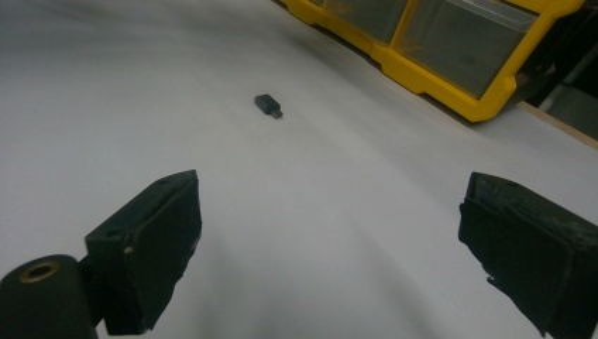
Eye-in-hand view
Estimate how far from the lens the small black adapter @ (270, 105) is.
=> 0.250 m
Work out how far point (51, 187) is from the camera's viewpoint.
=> 0.161 m
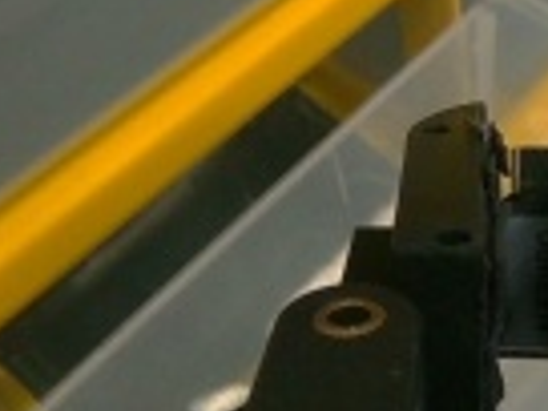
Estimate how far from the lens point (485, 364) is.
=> 0.080 m
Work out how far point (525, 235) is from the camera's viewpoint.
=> 0.089 m
